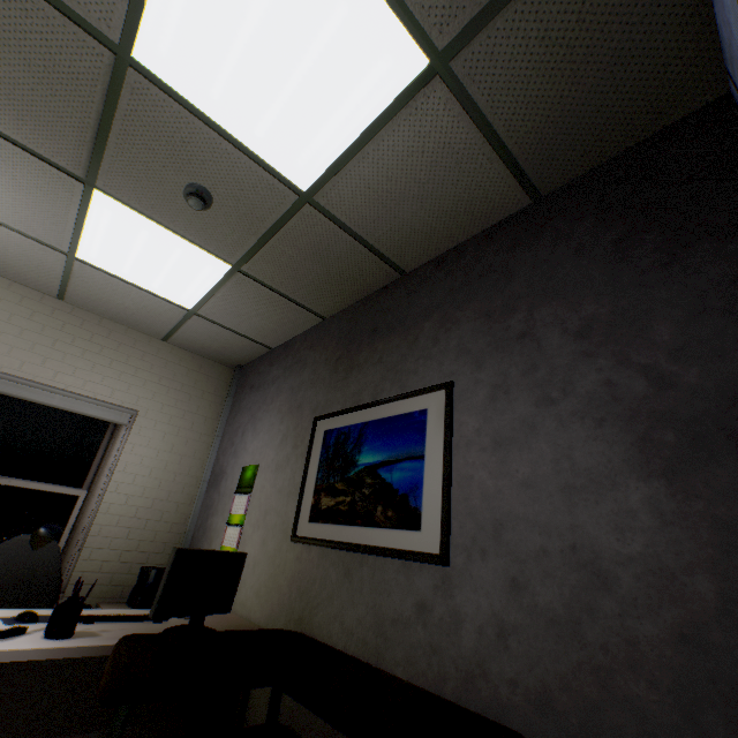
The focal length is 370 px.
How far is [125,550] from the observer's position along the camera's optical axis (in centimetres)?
363

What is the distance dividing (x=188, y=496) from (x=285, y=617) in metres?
2.36

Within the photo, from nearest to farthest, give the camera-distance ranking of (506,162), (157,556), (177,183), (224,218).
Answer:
(506,162) → (177,183) → (224,218) → (157,556)

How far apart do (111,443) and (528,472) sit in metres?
4.07

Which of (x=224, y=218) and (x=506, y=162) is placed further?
(x=224, y=218)

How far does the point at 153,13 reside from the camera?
4.99 feet

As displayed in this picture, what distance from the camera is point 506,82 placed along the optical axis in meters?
1.59

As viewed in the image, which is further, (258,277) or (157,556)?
(157,556)

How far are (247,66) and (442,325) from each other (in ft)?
5.23

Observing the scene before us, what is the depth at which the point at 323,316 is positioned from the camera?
11.3ft

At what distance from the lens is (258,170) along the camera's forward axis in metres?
2.12

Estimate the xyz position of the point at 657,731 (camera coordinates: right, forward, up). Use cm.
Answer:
(79, 101, -99)

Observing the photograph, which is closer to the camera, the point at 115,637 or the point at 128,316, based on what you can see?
the point at 115,637

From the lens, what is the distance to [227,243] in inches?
106

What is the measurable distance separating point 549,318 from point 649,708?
138cm

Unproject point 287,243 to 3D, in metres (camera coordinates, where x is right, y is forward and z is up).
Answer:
(-0.58, 2.63, 0.89)

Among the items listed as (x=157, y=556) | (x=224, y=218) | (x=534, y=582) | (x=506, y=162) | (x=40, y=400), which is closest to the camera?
(x=534, y=582)

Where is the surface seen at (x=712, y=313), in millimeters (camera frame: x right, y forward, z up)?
(1190, 1280, 194)

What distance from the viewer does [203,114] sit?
6.19 ft

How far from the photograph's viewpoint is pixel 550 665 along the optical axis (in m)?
1.24

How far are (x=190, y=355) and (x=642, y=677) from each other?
467 centimetres

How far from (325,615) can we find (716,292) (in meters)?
2.33

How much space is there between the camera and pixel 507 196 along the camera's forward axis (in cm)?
208
